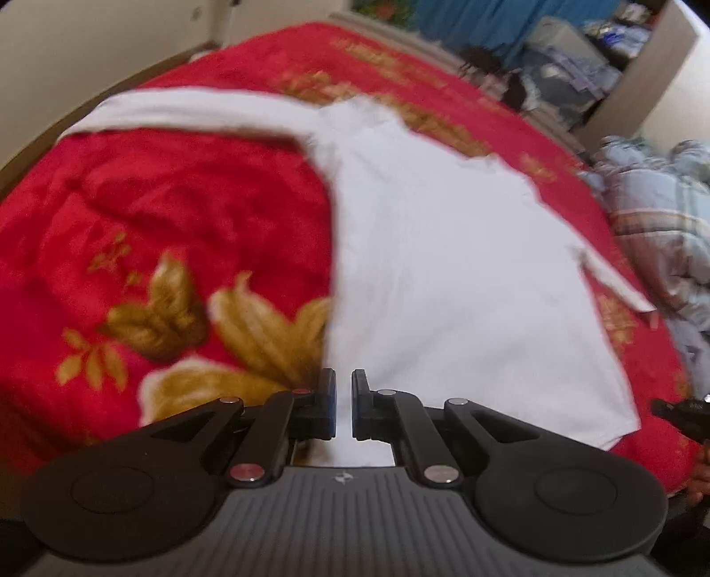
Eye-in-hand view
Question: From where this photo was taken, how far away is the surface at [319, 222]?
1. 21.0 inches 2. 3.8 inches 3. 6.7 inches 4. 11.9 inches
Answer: 4. 11.9 inches

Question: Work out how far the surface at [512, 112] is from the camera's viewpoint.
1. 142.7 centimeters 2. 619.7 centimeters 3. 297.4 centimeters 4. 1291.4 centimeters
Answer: 1. 142.7 centimeters

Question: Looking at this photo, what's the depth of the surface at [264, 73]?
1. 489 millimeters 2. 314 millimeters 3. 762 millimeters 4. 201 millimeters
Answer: 1. 489 millimeters

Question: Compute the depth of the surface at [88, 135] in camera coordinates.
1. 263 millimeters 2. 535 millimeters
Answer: 1. 263 millimeters

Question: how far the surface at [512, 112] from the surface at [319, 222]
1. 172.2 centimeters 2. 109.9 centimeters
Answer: 1. 172.2 centimeters

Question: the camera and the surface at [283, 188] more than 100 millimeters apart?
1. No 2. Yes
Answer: 2. Yes

